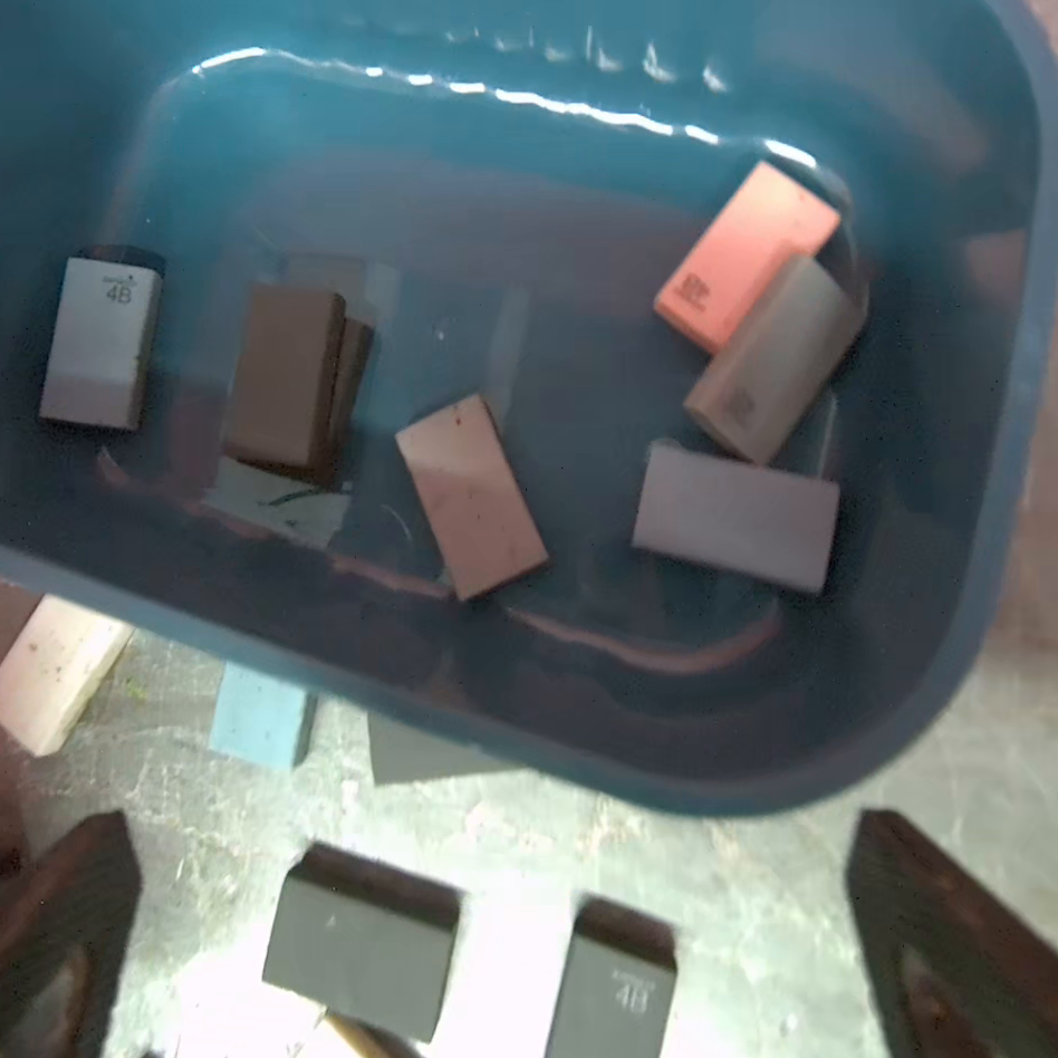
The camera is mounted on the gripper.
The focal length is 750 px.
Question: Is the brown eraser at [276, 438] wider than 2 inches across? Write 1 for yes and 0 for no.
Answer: 0

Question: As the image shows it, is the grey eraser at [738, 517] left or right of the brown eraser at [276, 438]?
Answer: right

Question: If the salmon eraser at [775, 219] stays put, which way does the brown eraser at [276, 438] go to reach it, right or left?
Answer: right

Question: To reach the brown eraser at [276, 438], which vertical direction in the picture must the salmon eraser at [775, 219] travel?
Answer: down

